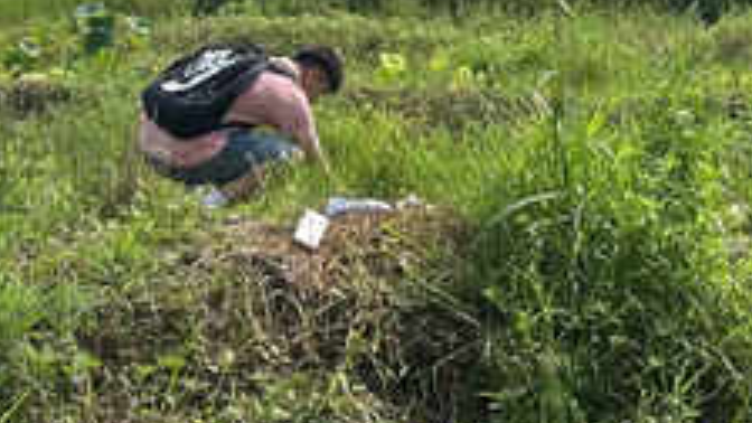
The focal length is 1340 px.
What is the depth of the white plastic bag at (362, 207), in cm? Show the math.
Endpoints: (324, 208), (390, 203)
Actual size: about 23.5 cm
Size in pixels = sqrt((390 - 324)^2 + (208 - 203)^2) = 66 px
Distance = focal length * actual size / size in pixels = 1340 * 23.5 / 66 = 477.1 cm
